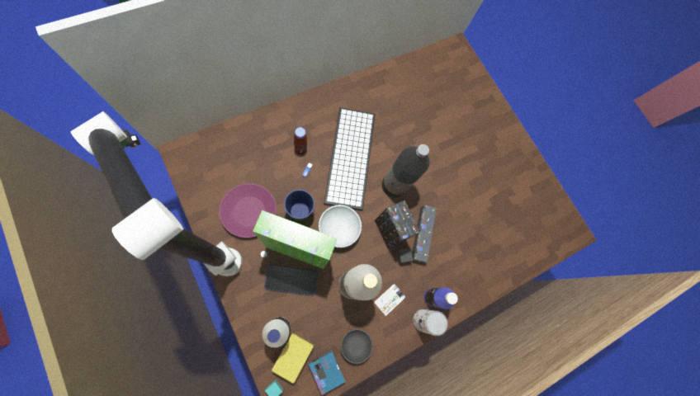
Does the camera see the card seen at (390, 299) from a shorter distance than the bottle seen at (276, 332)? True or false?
False
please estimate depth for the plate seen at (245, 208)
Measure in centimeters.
111.5 centimetres
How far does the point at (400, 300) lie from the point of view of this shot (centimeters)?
110.2 centimetres
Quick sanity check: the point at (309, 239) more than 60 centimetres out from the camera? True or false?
True
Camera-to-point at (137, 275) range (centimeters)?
106.1 centimetres
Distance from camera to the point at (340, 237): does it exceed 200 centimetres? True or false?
False
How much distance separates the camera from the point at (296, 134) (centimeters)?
106.8 centimetres
